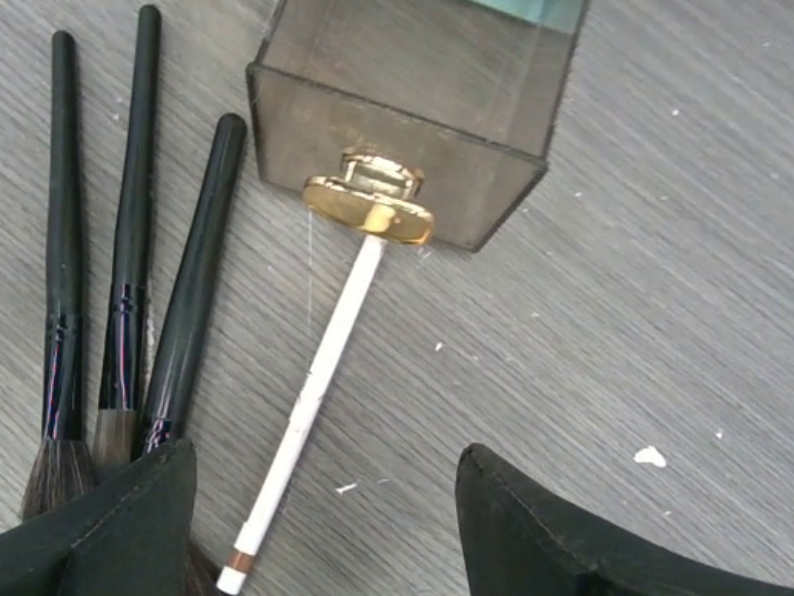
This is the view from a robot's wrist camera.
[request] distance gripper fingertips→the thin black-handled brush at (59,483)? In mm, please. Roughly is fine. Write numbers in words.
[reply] one hundred millimetres
